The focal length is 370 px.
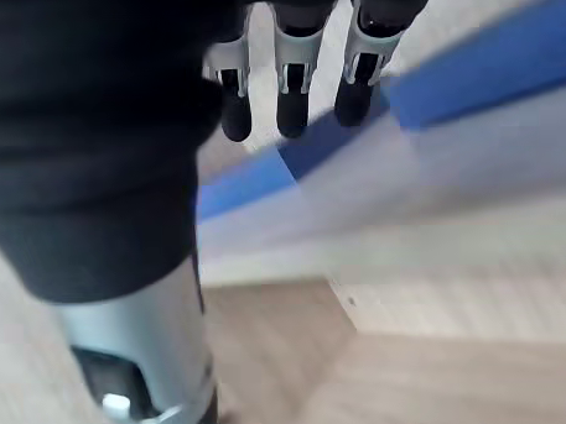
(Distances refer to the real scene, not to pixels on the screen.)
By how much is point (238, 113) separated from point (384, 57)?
6.3cm

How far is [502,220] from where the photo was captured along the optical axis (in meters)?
0.102

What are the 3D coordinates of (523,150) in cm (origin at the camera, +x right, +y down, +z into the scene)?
(8.1, -2.1, 13.6)

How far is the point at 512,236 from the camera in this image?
10.2 cm

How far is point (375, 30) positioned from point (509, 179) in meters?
0.067

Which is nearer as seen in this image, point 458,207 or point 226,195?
point 458,207

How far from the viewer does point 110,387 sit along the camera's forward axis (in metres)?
0.057

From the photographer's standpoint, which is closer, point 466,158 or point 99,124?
point 99,124

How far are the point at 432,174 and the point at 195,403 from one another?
13.1 centimetres

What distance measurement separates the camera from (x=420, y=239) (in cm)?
12.6

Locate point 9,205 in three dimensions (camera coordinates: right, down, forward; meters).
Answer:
(-0.034, -0.001, 0.044)

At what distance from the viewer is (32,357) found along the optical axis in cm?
42.9

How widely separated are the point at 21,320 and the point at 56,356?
2.41 inches

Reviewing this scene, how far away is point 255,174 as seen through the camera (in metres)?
0.336

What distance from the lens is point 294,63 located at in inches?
6.25

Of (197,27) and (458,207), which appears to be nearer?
(197,27)

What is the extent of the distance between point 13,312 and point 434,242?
1.624 feet

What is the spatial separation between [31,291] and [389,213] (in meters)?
0.123

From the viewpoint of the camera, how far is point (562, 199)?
91 millimetres

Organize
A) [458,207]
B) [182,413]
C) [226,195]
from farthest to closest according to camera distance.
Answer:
[226,195] > [458,207] > [182,413]

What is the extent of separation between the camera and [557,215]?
0.306 feet

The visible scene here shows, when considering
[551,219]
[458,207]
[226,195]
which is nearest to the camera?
[551,219]

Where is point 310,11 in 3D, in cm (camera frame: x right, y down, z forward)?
(0.9, -6.5, 12.4)
